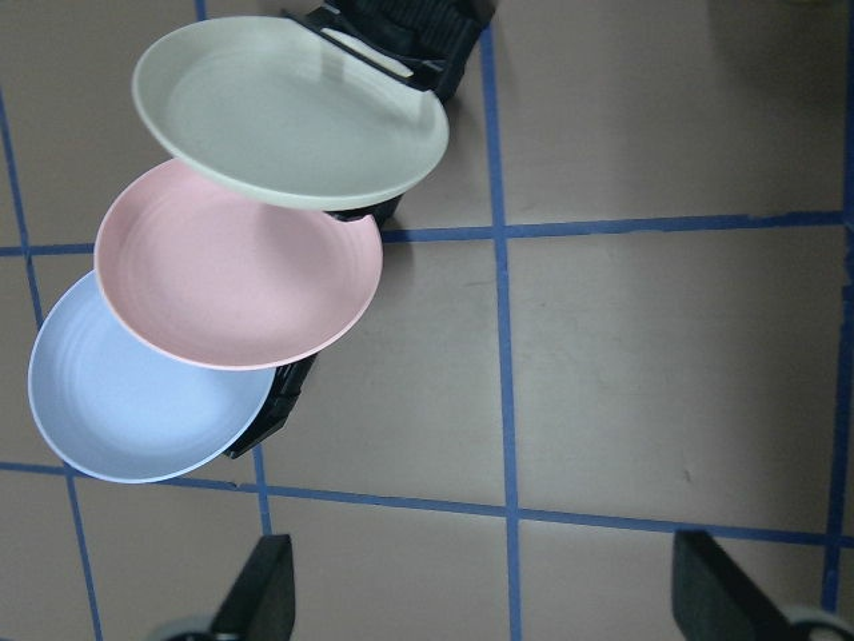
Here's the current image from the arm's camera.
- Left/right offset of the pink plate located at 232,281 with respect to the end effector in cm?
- left: 16.2 centimeters
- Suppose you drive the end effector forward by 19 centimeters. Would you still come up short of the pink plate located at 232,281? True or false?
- true
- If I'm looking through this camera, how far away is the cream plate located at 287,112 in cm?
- 41.8 centimeters
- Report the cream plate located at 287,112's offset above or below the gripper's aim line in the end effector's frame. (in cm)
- up: 16.9 centimeters
